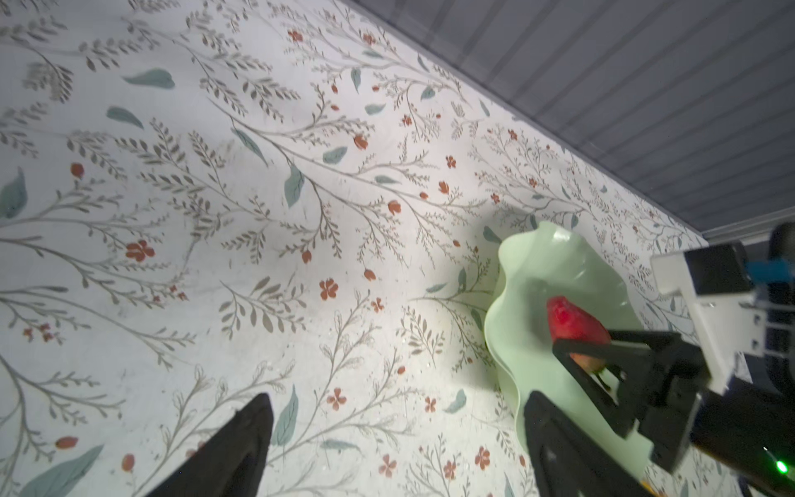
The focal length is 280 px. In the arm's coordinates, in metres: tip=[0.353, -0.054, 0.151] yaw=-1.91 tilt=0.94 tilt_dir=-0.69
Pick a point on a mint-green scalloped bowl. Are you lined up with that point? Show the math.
Mint-green scalloped bowl: at (550, 264)
Where the gripper would land if lowered vertically: (318, 390)
Offset right in the picture ≈ 0.241 m
Offset up in the picture ≈ 0.115 m
Picture right, in the arm's axes = (cos(yaw), sin(yaw)) = (cos(-1.91), sin(-1.91)) = (-0.333, -0.943)
Picture up, in the arm's axes = (-sin(yaw), cos(yaw)) = (0.943, -0.333)
Move = offset right × picture right + offset up × picture up = 0.241 × (-0.333, -0.943) + 0.115 × (0.943, -0.333) = (0.028, -0.266) m
Goal = tip + move = (0.353, -0.054) + (0.028, -0.266) = (0.381, -0.320) m
Length of the move = √(0.028² + (-0.266)²) = 0.267 m
Lined up (within 0.02 m)? 0.267 ≥ 0.02, so no
